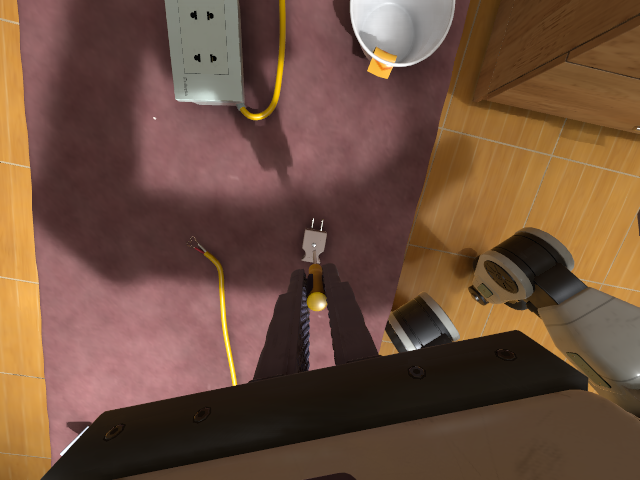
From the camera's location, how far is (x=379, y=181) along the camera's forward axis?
1.065 ft

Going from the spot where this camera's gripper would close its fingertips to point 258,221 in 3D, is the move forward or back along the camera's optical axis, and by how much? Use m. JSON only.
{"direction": "forward", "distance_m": 0.124}

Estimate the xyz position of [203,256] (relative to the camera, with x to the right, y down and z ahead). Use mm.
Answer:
(-164, 23, 338)

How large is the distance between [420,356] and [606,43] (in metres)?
0.718

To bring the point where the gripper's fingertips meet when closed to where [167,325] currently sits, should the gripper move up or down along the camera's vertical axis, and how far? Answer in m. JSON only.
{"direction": "down", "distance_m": 0.094}

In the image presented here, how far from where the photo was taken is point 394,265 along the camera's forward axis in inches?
13.84

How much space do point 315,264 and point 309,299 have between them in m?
0.065

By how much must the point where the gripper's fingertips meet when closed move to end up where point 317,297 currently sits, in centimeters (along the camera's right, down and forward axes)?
(0.2, 0.6, -4.0)

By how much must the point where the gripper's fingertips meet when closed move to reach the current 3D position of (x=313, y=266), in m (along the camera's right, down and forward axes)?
(-0.002, -0.009, 0.019)

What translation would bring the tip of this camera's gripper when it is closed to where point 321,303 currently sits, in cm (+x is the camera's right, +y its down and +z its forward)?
(0.5, 1.0, -3.9)

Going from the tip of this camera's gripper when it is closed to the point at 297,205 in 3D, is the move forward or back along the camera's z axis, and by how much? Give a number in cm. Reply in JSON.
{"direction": "forward", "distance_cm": 12.2}

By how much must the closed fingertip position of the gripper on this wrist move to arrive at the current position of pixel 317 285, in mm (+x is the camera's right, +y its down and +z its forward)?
(2, 0, -29)

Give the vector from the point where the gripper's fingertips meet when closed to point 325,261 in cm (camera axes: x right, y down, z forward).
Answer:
(1.2, -0.3, 14.1)

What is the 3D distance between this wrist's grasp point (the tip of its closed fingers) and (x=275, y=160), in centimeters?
18.3

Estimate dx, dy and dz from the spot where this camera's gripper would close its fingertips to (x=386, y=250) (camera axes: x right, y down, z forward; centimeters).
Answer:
(9.9, -1.9, 14.0)

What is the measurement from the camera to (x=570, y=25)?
496mm

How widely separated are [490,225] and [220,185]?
0.941 m

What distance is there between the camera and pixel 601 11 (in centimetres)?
44.2

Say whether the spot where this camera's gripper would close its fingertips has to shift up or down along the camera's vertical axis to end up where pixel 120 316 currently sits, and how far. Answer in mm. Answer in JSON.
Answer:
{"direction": "down", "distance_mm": 78}

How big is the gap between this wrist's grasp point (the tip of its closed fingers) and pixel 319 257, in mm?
139
